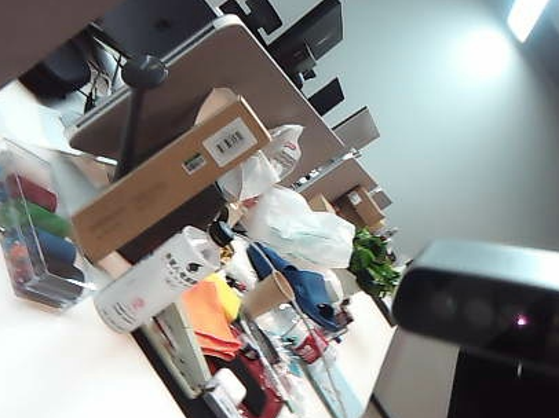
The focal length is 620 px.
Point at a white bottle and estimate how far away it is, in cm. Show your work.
Position in the image: (142, 292)
Edges: (103, 321), (228, 228)
Size in the image = sqrt((228 - 103)^2 + (321 - 228)^2) = 156 px
Real size ≈ 19.4 cm
Distance = focal length * real size / size in the image = 620 * 19.4 / 156 = 77.1 cm
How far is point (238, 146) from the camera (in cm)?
81.1
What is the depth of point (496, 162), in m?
4.600
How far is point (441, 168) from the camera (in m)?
4.612
